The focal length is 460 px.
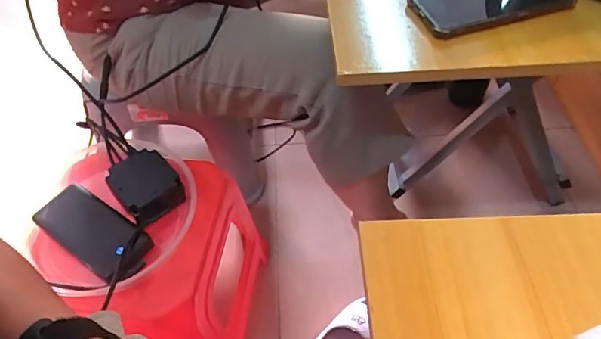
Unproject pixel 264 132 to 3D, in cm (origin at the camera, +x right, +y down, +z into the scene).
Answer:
(-8.4, -8.8, 108.0)

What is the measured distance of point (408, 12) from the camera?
504mm

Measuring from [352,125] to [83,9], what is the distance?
370mm

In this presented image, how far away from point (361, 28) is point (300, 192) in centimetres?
56.4

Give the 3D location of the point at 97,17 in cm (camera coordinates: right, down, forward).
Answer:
(-25.5, -18.9, 57.4)

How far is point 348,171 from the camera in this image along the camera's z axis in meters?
0.625

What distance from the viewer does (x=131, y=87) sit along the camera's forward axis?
602mm

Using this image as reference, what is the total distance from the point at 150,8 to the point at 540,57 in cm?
45.2

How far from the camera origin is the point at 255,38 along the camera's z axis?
0.571 meters

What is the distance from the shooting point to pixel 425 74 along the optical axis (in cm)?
43.9

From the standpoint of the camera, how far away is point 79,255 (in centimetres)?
54.2

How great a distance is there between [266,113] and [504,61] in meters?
0.308

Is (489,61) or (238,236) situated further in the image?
(238,236)

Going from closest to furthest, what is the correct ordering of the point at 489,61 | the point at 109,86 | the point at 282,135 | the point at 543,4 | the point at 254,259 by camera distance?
the point at 489,61 < the point at 543,4 < the point at 109,86 < the point at 254,259 < the point at 282,135

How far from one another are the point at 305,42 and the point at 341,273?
1.544 feet

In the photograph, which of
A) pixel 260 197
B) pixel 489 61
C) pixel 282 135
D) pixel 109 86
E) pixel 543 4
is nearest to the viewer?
pixel 489 61

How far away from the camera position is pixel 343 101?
530mm

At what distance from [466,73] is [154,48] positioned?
39.3 cm

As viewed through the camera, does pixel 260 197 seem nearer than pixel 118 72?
No

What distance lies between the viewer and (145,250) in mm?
567

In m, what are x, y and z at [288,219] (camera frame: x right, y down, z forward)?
(-0.025, 0.108, 0.992)

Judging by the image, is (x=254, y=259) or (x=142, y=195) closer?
(x=142, y=195)

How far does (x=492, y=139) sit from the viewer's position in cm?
103.5
